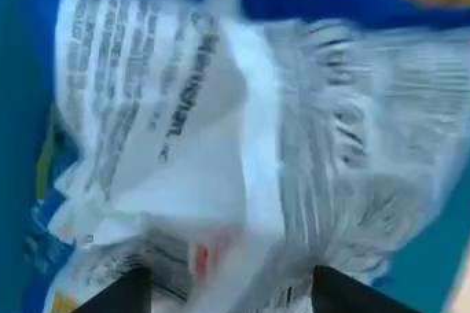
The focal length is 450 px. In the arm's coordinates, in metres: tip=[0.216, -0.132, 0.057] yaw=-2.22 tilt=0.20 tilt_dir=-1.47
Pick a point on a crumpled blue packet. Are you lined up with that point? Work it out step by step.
Crumpled blue packet: pixel (239, 136)
Going straight down, the gripper lands at: (238, 283)
Gap right in the image ≈ -0.004 m
Gap up in the image ≈ 0.036 m
Image right, in the arm's axes = (cos(yaw), sin(yaw)) = (cos(-2.22), sin(-2.22)) = (-0.605, -0.797)
Image up, in the arm's axes = (-sin(yaw), cos(yaw)) = (0.797, -0.605)
Move = gap right × image right + gap up × image up = -0.004 × (-0.605, -0.797) + 0.036 × (0.797, -0.605) = (0.031, -0.019) m
Target = tip + move = (0.216, -0.132) + (0.031, -0.019) = (0.247, -0.151) m
Length of the move = √(0.031² + (-0.019)²) = 0.036 m
Lined up (within 0.02 m)? 0.036 ≥ 0.02, so no
